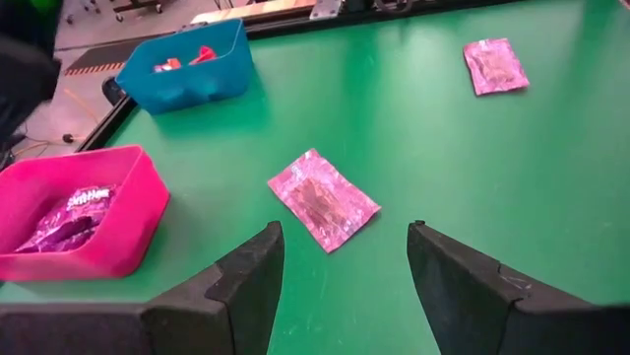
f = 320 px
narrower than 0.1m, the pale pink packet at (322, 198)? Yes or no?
yes

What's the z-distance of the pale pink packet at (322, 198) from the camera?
313mm

